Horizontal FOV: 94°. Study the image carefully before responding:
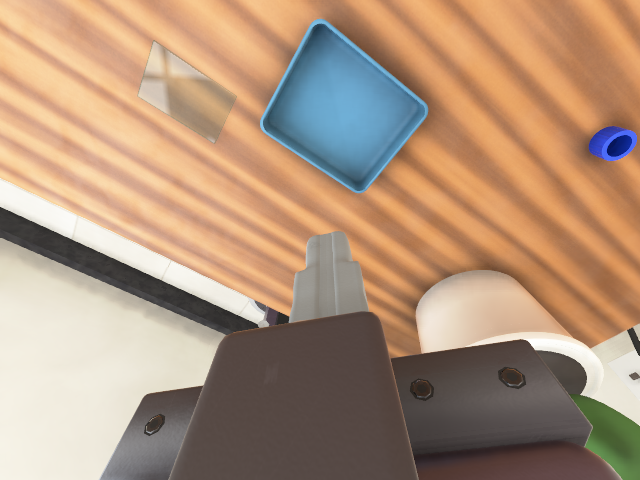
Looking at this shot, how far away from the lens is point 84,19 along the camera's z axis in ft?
0.832

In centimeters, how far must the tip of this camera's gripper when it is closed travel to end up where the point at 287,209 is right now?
19.7

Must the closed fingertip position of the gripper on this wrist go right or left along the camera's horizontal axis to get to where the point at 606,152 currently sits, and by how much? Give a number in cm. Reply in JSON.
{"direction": "right", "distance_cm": 26.2}

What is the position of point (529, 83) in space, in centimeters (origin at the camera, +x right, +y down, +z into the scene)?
(18.7, -14.0, 26.6)

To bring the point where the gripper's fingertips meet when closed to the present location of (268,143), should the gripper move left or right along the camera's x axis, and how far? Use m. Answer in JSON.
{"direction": "left", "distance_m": 0.059}

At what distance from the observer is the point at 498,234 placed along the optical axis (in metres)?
0.352

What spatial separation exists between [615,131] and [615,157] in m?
0.025

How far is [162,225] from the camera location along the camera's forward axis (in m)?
0.364

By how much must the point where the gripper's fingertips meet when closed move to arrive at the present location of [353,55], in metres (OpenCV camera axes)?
(0.023, -0.167, 0.099)

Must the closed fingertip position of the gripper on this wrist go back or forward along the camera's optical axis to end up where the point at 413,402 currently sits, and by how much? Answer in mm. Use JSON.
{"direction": "back", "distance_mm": 98}

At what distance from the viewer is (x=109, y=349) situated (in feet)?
3.881

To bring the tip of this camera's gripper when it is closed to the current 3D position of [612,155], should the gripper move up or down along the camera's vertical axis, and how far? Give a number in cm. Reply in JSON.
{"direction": "up", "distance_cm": 8.8}

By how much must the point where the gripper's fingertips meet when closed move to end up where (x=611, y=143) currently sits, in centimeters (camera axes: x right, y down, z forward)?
(27.7, -10.2, 13.1)

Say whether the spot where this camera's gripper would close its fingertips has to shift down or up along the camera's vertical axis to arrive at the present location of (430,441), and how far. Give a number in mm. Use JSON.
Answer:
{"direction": "down", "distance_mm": 28}

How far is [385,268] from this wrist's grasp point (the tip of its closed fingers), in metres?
0.243

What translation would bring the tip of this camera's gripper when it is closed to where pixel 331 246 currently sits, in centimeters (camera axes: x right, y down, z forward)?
(-0.1, -0.5, -1.9)

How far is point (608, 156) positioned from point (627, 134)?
21 mm

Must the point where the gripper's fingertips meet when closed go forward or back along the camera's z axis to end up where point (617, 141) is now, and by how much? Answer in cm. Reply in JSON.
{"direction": "forward", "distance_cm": 12.9}

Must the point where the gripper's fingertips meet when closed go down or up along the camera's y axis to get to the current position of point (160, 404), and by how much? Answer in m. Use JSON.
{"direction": "down", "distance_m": 0.032}

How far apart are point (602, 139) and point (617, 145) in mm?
25
